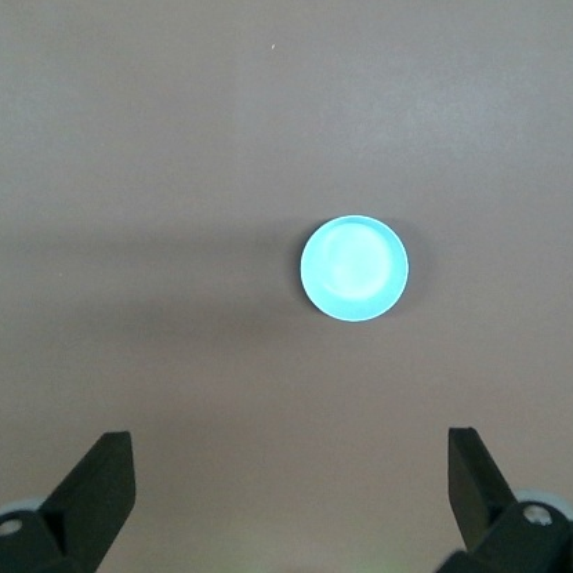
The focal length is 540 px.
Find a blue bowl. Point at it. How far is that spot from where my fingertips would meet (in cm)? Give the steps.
Where the fingertips would meet: at (291, 438), depth ≈ 16.4 cm
Blue bowl: at (355, 261), depth ≈ 63.1 cm
Ahead = object depth − fingertip depth = 63.1 − 16.4 = 46.7 cm
Right of the fingertips ≈ 4.5 cm
Down from the fingertips ≈ -3.9 cm
Total distance = √(ahead² + right² + down²) = √(46.7² + 4.5² + (-3.9)²) = 47.1 cm
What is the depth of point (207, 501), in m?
0.694
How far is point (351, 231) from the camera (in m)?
0.622
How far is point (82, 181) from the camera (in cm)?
62.9
